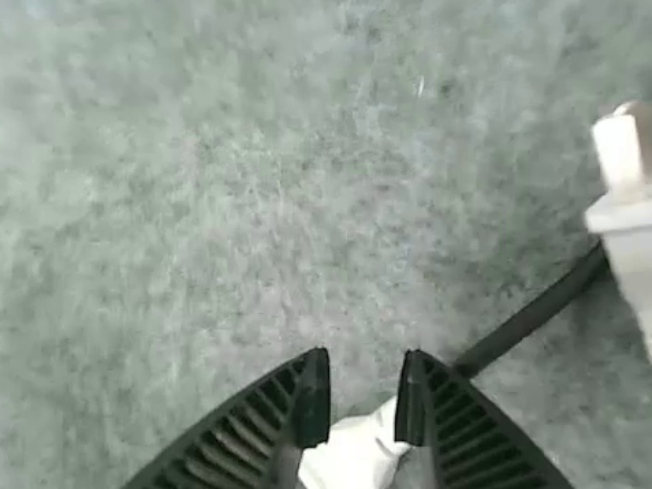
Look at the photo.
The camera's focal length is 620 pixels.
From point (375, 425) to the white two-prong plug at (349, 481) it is 1.6 cm.
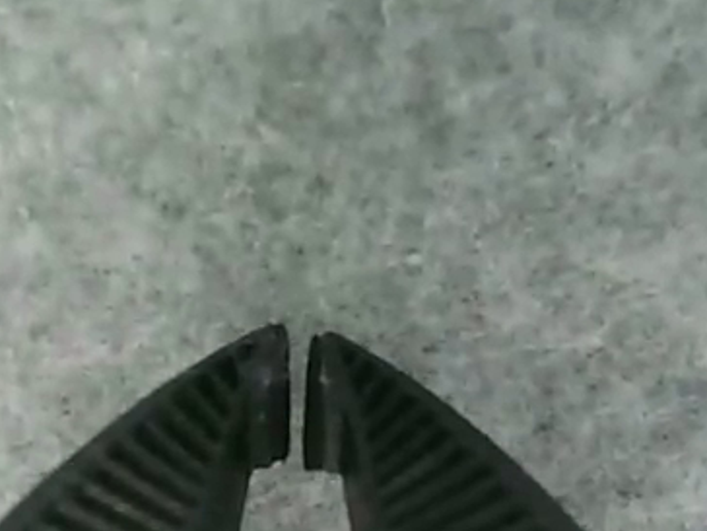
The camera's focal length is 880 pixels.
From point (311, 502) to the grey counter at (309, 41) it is 7.2 cm.
